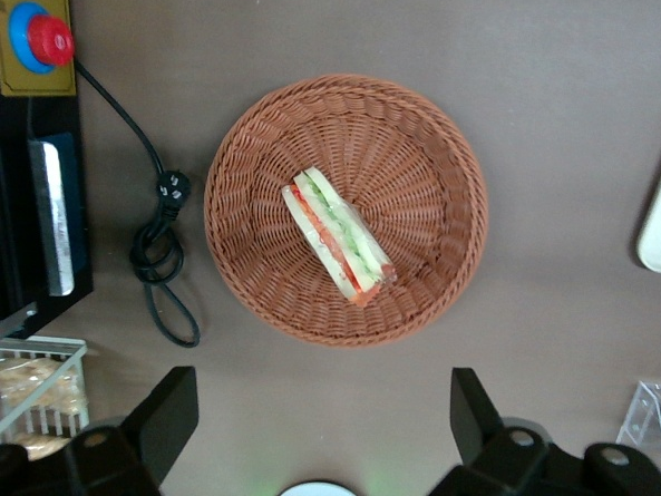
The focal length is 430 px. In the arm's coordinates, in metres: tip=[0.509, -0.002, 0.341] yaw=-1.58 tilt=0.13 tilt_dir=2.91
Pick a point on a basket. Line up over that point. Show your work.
Basket: pixel (424, 161)
Where the gripper would land: (354, 203)
Offset right in the image ~ 0.075 m
Offset up in the image ~ 0.039 m
Image right, in the arm's axes = (cos(yaw), sin(yaw)) = (cos(-1.58), sin(-1.58)) = (-0.009, -1.000)
Image up, in the arm's axes = (-sin(yaw), cos(yaw)) = (1.000, -0.009)
Move = offset right * image right + offset up * image up = 0.075 * (-0.009, -1.000) + 0.039 * (1.000, -0.009) = (0.038, -0.075) m
Goal = tip + move = (0.509, -0.002) + (0.038, -0.075) = (0.547, -0.077) m
Distance to move = sqrt(0.038**2 + (-0.075)**2) = 0.084 m
Lined up before the move (within 0.02 m)? 0.084 >= 0.02, so no
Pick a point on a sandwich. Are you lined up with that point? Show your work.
Sandwich: pixel (336, 235)
Where the gripper would land: (354, 203)
Offset right in the image ~ -0.016 m
Offset up in the image ~ -0.022 m
Image right, in the arm's axes = (cos(yaw), sin(yaw)) = (cos(-1.58), sin(-1.58)) = (-0.009, -1.000)
Image up, in the arm's axes = (-sin(yaw), cos(yaw)) = (1.000, -0.009)
Move = offset right * image right + offset up * image up = -0.016 * (-0.009, -1.000) + (-0.022) * (1.000, -0.009) = (-0.022, 0.016) m
Goal = tip + move = (0.509, -0.002) + (-0.022, 0.016) = (0.487, 0.014) m
Distance to move = sqrt((-0.022)**2 + 0.016**2) = 0.027 m
Lined up (within 0.02 m)? 0.027 >= 0.02, so no
